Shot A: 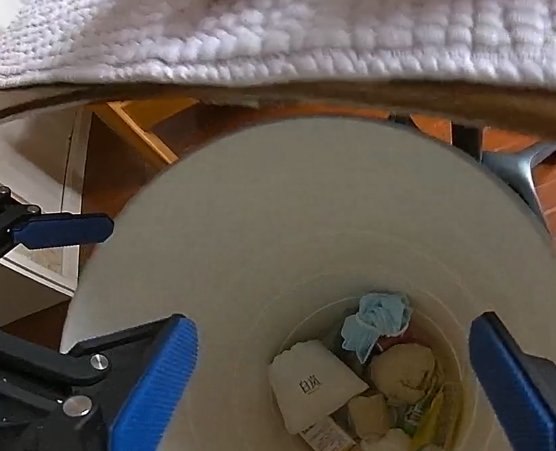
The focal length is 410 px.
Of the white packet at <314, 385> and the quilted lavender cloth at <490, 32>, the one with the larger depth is the white packet.
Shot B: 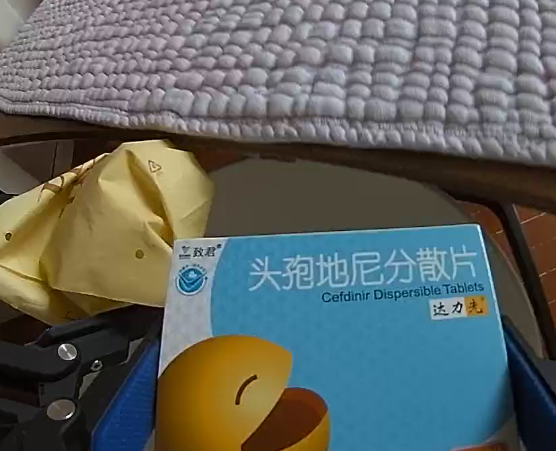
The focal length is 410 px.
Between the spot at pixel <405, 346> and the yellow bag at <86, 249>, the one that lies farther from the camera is the yellow bag at <86, 249>.
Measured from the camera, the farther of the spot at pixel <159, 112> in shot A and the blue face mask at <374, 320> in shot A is the spot at pixel <159, 112> in shot A.
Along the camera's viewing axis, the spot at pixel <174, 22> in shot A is 15.6 cm out.
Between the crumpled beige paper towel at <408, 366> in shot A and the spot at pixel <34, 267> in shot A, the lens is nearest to the crumpled beige paper towel at <408, 366> in shot A.
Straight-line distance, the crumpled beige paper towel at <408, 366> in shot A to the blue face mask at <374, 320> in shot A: 5.4 cm.
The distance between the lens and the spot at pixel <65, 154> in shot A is 146.6 cm.
